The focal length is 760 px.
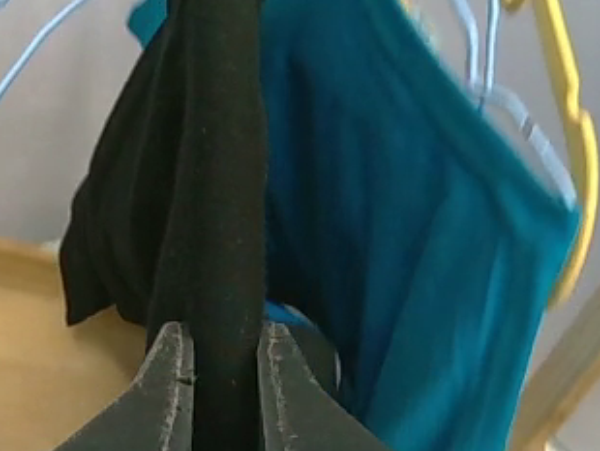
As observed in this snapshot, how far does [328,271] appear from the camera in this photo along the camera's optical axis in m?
0.372

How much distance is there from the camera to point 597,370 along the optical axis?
1.913 feet

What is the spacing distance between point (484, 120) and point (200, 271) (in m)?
0.188

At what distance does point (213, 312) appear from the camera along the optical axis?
0.427 ft

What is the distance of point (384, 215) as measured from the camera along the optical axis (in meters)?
0.338

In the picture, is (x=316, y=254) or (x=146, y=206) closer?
(x=146, y=206)

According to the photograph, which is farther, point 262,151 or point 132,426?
point 262,151

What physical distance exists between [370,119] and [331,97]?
26 mm

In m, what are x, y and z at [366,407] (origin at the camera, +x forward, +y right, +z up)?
(0.330, 0.028, -0.079)

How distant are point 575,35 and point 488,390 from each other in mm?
511

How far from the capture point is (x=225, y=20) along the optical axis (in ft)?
0.542

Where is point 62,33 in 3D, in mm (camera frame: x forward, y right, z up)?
(679, -216, 174)

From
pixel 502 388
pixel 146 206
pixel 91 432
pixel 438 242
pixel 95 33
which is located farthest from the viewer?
pixel 95 33

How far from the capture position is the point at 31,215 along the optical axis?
2.573 feet

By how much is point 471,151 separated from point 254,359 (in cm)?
19.2

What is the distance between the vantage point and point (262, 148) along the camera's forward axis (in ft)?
0.503

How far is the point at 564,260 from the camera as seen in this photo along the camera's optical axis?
0.262m

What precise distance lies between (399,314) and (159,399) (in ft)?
0.757

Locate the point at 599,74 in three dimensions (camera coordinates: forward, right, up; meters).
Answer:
(0.682, 0.258, 0.130)

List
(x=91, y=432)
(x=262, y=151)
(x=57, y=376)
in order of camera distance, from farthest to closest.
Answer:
(x=57, y=376), (x=262, y=151), (x=91, y=432)

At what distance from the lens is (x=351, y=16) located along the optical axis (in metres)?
0.354

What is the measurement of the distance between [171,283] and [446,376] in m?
0.162

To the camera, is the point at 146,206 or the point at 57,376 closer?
the point at 146,206
